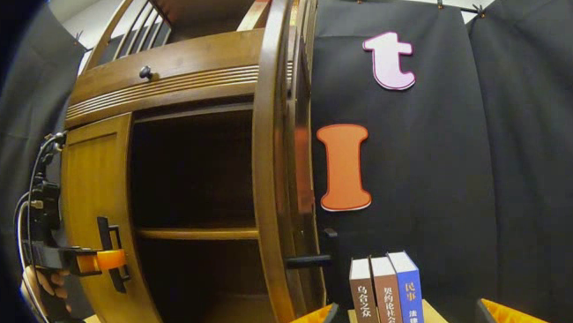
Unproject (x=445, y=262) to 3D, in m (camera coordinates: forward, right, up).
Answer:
(0.846, 0.554, -0.429)

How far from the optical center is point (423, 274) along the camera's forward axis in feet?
2.842

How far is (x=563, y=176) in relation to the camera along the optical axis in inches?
20.23

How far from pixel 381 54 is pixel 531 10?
65.4 cm

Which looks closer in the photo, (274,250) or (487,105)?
(274,250)

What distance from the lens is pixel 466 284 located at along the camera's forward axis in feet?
2.631

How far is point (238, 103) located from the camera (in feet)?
1.551

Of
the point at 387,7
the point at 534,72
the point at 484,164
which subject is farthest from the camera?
the point at 387,7

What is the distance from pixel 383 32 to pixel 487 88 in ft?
1.733

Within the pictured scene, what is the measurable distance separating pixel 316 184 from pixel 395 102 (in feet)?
1.500

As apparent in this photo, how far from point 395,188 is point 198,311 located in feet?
2.697

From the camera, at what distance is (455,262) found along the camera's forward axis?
83.4cm

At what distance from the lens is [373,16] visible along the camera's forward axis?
1080mm

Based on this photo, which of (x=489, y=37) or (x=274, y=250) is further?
(x=489, y=37)

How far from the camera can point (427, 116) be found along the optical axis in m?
0.954

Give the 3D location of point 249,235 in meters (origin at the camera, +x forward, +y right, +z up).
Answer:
(0.450, -0.066, -0.132)

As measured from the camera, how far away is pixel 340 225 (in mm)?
976

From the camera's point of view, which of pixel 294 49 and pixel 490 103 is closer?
pixel 294 49

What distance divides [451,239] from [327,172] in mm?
539

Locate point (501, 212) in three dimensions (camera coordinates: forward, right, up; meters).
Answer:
(0.792, 0.766, -0.215)

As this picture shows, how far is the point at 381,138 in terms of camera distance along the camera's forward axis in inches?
38.68

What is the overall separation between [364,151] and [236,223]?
0.581 m

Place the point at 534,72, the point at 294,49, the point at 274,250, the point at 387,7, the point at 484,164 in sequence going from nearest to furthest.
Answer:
the point at 274,250
the point at 294,49
the point at 534,72
the point at 484,164
the point at 387,7
